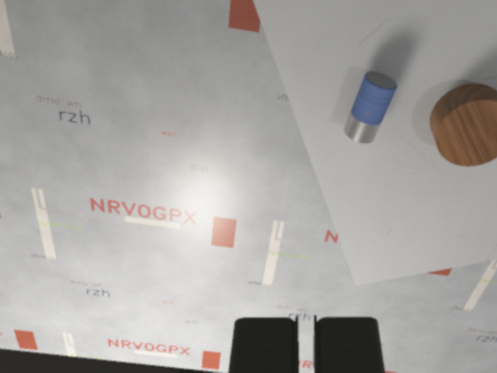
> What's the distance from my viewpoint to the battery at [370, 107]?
That's 372 millimetres.
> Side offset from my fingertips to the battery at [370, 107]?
Estimate: 51 millimetres right.
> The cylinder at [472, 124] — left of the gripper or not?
no
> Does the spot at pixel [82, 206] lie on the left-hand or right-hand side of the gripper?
left
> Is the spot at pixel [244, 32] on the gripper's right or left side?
left
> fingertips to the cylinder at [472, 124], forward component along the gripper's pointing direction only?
Approximately 263 millimetres.
